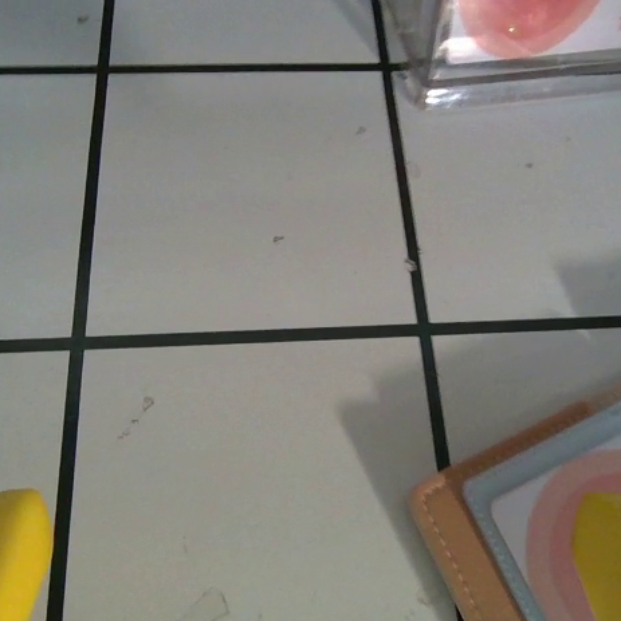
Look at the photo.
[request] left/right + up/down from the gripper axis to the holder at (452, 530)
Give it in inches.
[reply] Right by 1.4 inches; down by 1.2 inches.
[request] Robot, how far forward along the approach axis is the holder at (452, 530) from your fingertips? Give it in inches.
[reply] About 1.0 inches.
